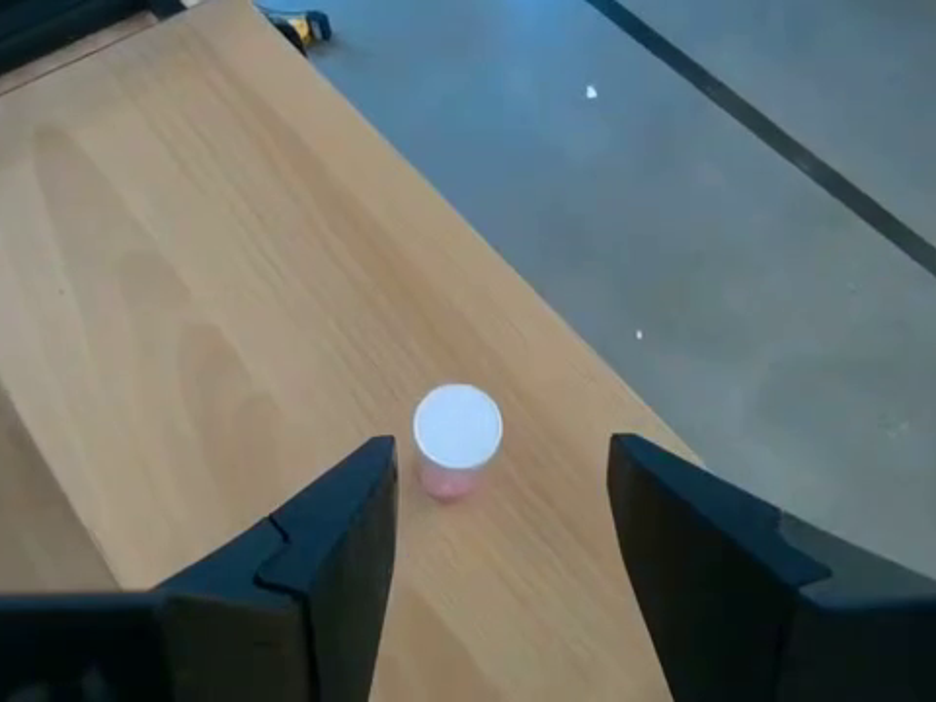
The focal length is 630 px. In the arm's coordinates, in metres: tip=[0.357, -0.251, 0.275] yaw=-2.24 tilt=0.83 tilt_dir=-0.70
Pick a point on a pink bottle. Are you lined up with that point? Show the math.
Pink bottle: at (459, 439)
Spot straight below the gripper: (471, 569)
Offset right in the image ≈ -0.007 m
Offset up in the image ≈ 0.028 m
Image right, in the arm's axes = (cos(yaw), sin(yaw)) = (cos(-2.24), sin(-2.24)) = (-0.620, -0.784)
Image up, in the arm's axes = (-sin(yaw), cos(yaw)) = (0.784, -0.620)
Move = offset right × image right + offset up × image up = -0.007 × (-0.620, -0.784) + 0.028 × (0.784, -0.620) = (0.026, -0.012) m
Goal = tip + move = (0.357, -0.251) + (0.026, -0.012) = (0.383, -0.263) m
Distance to move = √(0.026² + (-0.012)²) = 0.029 m
Lined up (within 0.02 m)? 0.029 ≥ 0.02, so no
